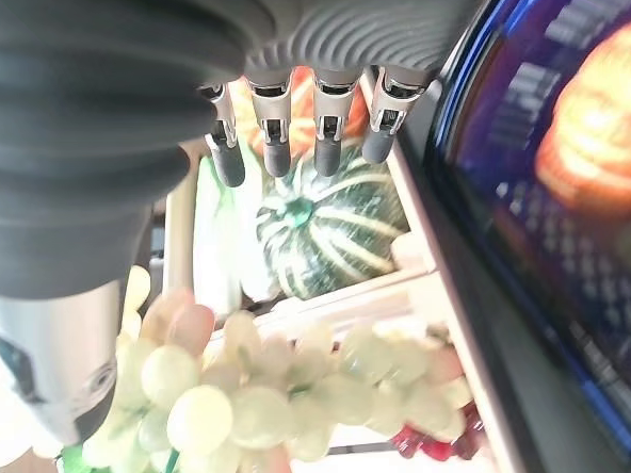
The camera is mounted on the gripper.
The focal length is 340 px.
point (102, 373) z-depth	7.1 cm
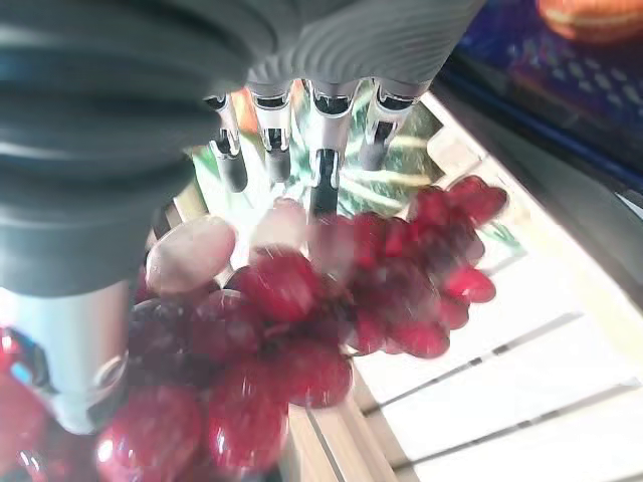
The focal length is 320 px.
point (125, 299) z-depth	6.8 cm
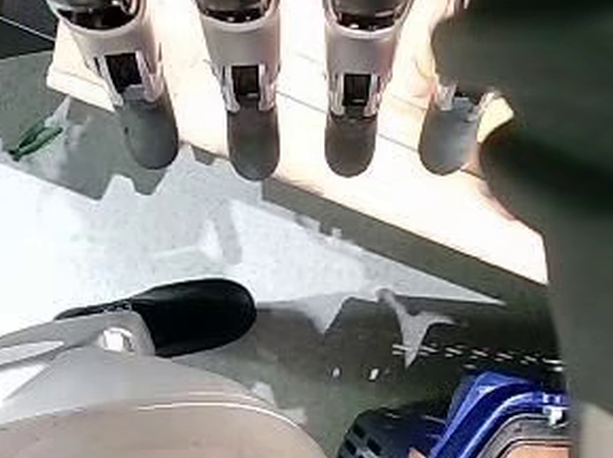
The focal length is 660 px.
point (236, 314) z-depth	63.2 cm
